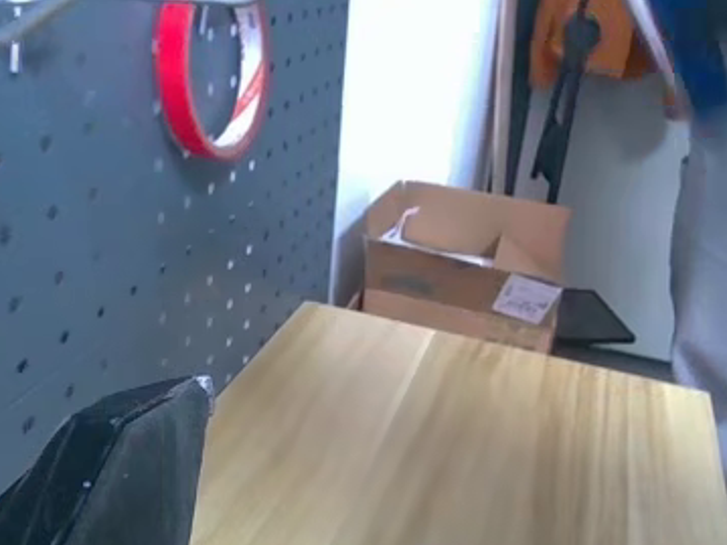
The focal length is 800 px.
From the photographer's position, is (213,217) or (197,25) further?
(213,217)

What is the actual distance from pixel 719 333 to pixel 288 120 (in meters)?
0.71

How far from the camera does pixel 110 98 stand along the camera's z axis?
309 mm

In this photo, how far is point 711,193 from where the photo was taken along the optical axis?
3.091 feet

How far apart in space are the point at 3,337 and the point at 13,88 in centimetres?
8.0

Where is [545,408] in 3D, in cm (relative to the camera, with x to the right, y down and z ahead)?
(11.2, 8.4, 48.2)

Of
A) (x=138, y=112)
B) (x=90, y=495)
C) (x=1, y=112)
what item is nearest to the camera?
(x=90, y=495)

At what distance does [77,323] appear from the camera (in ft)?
1.02

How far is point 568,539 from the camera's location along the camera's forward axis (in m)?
0.38

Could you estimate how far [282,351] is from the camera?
511 millimetres

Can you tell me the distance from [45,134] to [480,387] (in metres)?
0.31

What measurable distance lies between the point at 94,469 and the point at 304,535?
1.006 feet

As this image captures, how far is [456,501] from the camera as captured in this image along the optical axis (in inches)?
15.48

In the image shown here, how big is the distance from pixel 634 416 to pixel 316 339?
0.21 metres

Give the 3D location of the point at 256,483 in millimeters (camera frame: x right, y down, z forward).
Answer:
(-53, 104, 392)

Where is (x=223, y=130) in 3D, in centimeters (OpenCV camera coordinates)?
(-6.7, -6.8, 39.8)

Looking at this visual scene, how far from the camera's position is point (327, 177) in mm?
579

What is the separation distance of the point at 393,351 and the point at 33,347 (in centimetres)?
27.6

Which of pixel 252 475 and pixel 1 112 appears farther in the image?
pixel 252 475

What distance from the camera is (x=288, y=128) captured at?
0.49 meters

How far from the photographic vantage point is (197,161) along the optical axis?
384 mm

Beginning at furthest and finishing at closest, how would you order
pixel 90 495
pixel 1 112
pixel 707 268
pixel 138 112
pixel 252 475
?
pixel 707 268, pixel 252 475, pixel 138 112, pixel 1 112, pixel 90 495

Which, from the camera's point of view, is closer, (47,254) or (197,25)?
(47,254)
